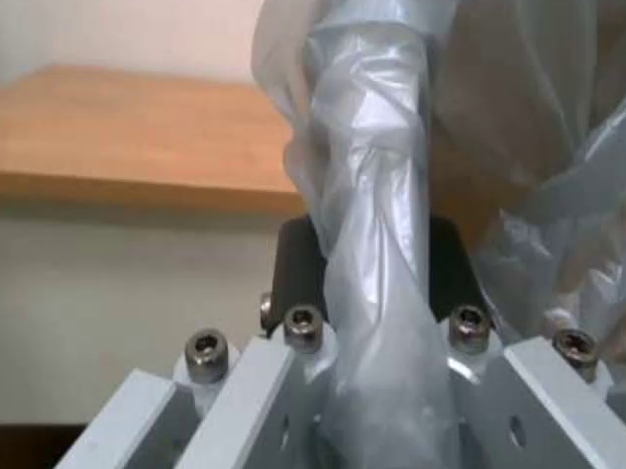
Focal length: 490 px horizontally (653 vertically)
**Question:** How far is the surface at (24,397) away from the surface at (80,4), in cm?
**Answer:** about 38.5 cm

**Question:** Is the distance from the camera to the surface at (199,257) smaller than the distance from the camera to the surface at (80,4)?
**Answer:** yes

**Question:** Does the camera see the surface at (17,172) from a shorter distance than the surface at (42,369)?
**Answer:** yes

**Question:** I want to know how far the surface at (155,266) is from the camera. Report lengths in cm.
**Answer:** about 34.8 cm

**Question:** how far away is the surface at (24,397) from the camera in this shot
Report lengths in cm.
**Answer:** about 36.7 cm

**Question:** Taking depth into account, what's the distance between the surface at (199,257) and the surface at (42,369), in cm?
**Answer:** about 13.5 cm

